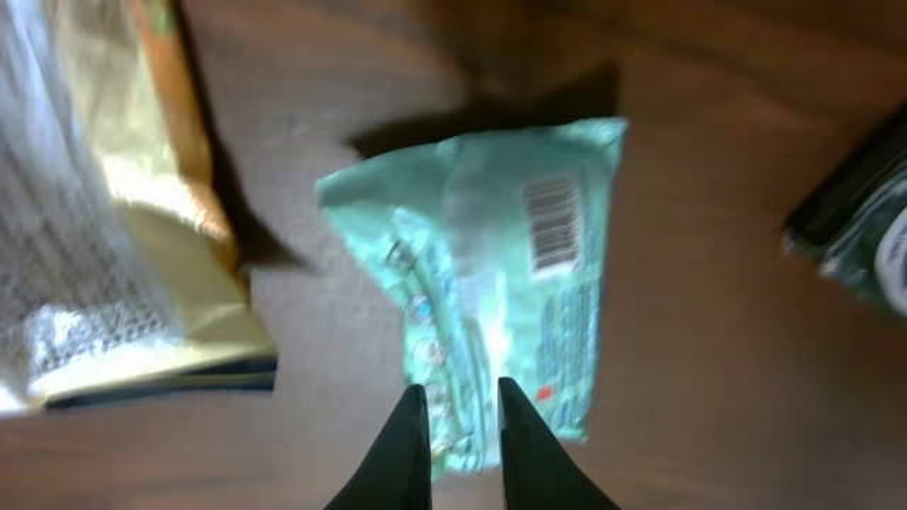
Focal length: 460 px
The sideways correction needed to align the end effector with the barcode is 26 mm to the right.
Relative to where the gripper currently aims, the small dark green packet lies 113 mm to the right and 24 mm up.
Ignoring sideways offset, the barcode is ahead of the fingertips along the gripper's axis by 43 mm.
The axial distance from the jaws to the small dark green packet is 51 mm.
